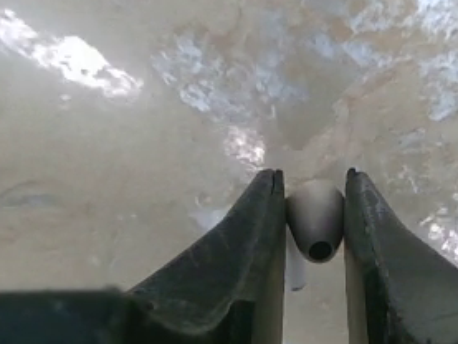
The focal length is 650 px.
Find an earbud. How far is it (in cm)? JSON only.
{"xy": [314, 205], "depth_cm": 13.9}
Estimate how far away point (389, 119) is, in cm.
20.3
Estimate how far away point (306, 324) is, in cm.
21.7
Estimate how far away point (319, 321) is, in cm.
21.6
